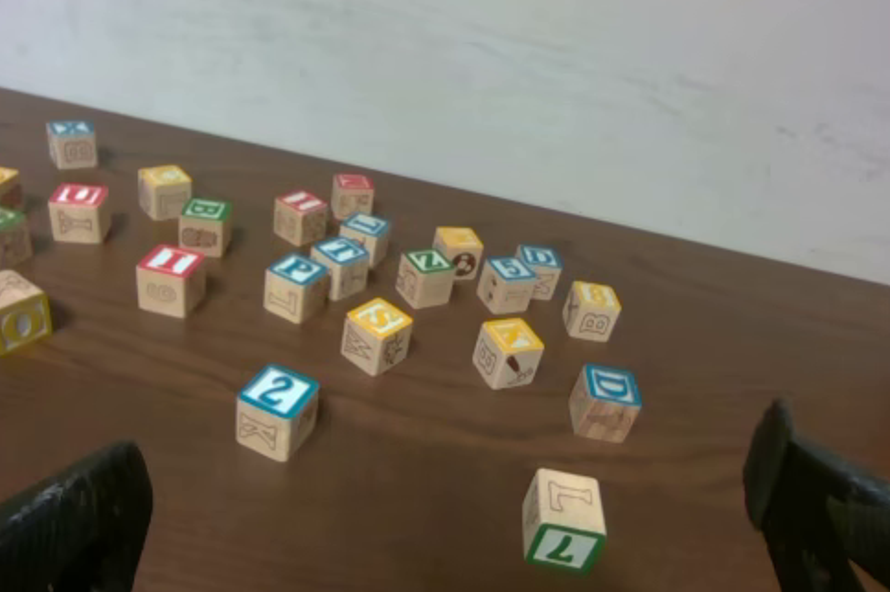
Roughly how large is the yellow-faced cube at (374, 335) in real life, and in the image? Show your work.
Real span ≈ 4.6 cm
Endpoints: (346, 316), (406, 356)
Span in the image = √((406 − 346)² + (356 − 316)²) = 72 px
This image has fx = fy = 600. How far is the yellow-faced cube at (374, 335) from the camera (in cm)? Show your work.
Depth = focal length × real span ÷ span in the image = 600 × 4.6 ÷ 72 = 38.3 cm
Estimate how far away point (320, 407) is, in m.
0.33
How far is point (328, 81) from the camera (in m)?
0.57
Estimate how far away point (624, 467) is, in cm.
33.9
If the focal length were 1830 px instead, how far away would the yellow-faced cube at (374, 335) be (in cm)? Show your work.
Depth = focal length × real span ÷ span in the image = 1830 × 4.6 ÷ 72 = 116.9 cm
